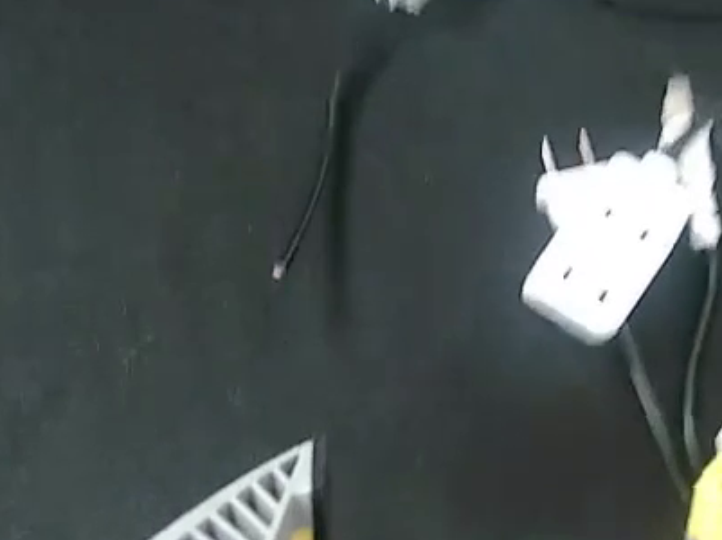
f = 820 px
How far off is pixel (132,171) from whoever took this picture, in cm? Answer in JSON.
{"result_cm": 28.4}
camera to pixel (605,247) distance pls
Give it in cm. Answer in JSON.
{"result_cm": 23.9}
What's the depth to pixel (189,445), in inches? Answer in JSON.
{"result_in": 9.6}
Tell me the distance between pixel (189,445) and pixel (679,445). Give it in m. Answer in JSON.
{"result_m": 0.145}
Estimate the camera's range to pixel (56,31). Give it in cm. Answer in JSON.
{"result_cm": 31.1}
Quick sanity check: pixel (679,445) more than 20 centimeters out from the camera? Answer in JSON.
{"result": true}
